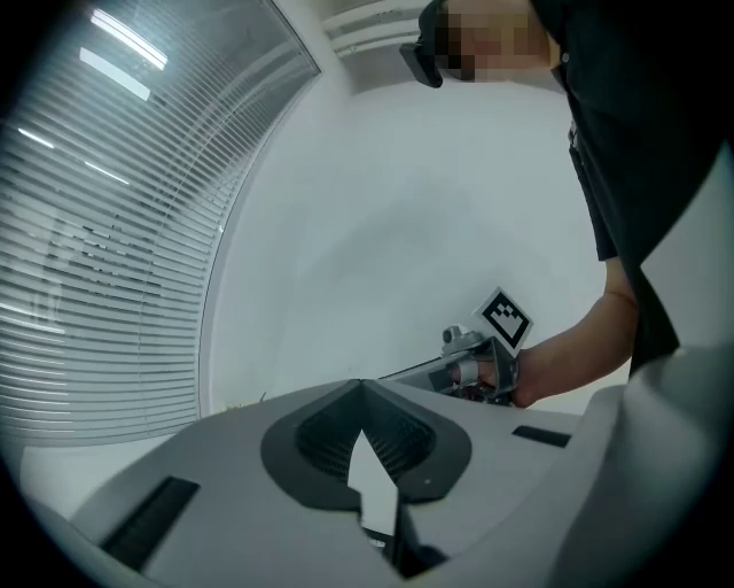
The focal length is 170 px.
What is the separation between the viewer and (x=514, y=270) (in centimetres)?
42.0

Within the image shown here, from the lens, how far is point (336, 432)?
7.9 centimetres

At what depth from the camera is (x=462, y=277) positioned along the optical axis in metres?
0.473

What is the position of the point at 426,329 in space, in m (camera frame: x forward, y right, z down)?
(0.492, 0.179, 0.103)

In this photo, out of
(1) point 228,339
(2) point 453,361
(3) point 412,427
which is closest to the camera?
(3) point 412,427

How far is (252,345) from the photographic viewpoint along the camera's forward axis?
0.529m

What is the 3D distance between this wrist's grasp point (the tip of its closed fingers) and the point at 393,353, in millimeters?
434

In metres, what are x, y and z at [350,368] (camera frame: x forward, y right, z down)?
(0.558, -0.052, 0.249)

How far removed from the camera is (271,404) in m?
0.071

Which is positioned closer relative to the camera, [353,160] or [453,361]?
[453,361]

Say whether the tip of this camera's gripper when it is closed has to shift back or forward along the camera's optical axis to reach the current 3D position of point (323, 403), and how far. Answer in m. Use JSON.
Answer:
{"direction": "back", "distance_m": 0.033}

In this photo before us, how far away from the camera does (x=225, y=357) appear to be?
1.399 ft

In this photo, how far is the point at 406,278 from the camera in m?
0.532

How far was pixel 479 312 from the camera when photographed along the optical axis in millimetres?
163

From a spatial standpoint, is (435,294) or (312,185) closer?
(435,294)

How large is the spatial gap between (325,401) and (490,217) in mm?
641

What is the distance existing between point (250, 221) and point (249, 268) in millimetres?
153

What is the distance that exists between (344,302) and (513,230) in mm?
608

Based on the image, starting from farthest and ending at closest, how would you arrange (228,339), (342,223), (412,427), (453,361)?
(342,223), (228,339), (453,361), (412,427)

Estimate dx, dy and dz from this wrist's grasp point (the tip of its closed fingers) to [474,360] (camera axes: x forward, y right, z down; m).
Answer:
(0.044, 0.103, 0.014)

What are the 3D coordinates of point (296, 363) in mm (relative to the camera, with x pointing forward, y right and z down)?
(636, -276, 275)

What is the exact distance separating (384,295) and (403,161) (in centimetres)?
54.5

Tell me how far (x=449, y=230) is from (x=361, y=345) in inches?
18.37

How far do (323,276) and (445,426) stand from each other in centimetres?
62.2

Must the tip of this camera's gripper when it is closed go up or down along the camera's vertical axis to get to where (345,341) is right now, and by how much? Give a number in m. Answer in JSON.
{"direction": "down", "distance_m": 0.108}

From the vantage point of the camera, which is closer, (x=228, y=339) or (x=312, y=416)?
(x=312, y=416)

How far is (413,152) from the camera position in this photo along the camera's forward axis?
575 mm
